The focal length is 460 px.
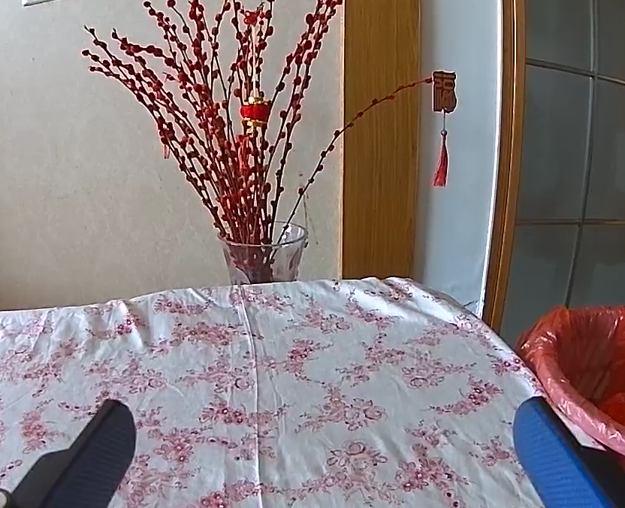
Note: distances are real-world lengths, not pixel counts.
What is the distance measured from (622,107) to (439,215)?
0.960m

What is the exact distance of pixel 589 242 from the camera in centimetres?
145.1

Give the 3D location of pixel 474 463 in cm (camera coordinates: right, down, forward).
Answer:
(11.3, 14.6, 28.6)

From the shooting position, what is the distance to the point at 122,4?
786 millimetres

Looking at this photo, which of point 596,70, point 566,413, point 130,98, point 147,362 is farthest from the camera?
point 596,70

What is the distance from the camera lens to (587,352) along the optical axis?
0.469 m

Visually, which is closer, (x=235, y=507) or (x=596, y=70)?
(x=235, y=507)

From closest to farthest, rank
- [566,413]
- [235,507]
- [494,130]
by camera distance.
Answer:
[235,507]
[566,413]
[494,130]

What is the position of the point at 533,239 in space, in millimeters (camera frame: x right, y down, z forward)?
(739, -56, 1423)

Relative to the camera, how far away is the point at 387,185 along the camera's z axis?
95.7 cm

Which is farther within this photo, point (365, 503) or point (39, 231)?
point (39, 231)

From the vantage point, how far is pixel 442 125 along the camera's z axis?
3.108 ft

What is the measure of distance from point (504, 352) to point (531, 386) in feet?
0.205

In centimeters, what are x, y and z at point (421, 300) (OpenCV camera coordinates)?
(12.7, 5.4, 52.7)

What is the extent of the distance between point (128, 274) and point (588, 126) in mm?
1460

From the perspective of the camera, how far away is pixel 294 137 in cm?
92.1

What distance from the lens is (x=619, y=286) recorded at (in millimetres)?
1528

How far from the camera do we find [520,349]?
0.437 meters

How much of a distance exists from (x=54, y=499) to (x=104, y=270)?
978mm

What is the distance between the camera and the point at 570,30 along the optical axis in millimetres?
1203

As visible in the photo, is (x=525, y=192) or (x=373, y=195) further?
(x=525, y=192)

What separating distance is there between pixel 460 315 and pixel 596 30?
134.8cm

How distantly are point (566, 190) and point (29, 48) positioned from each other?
5.224ft
